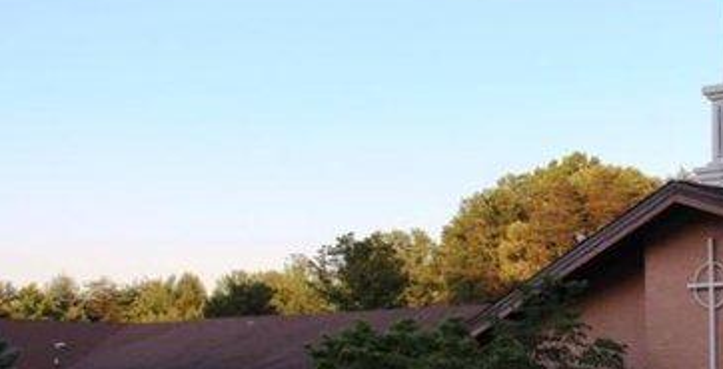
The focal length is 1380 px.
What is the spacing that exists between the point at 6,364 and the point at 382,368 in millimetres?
17904

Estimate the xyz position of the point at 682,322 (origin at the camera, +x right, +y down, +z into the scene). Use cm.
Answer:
(519, 224, 2221)

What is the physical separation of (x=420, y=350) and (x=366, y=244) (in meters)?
37.4

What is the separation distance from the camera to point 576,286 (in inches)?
902

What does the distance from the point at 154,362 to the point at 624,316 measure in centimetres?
2334

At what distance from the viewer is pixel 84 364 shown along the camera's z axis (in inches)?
1862

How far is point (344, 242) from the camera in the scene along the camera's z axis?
6202 cm

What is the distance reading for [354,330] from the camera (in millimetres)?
25336

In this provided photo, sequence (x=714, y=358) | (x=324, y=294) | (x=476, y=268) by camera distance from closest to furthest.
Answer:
1. (x=714, y=358)
2. (x=324, y=294)
3. (x=476, y=268)

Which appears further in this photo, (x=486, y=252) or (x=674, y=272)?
(x=486, y=252)

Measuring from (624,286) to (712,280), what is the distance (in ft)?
8.34

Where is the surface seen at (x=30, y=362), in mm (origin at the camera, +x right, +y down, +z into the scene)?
(-11165, 6015, 47549)

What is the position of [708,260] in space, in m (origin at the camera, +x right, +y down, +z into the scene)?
(5.54, 1.21, 21.87)

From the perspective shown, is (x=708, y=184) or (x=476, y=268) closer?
(x=708, y=184)

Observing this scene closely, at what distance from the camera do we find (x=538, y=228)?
74.0 m

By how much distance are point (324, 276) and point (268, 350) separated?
26.7 metres

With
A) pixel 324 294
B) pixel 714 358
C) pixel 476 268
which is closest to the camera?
pixel 714 358

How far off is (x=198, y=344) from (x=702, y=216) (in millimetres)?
25636

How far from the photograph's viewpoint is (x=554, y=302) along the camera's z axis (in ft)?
74.9

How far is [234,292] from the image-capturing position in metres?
67.4

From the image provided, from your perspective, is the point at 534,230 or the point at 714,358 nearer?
the point at 714,358

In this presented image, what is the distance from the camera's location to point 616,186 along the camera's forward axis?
73.4 m

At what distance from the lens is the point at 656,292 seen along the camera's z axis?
74.6 feet
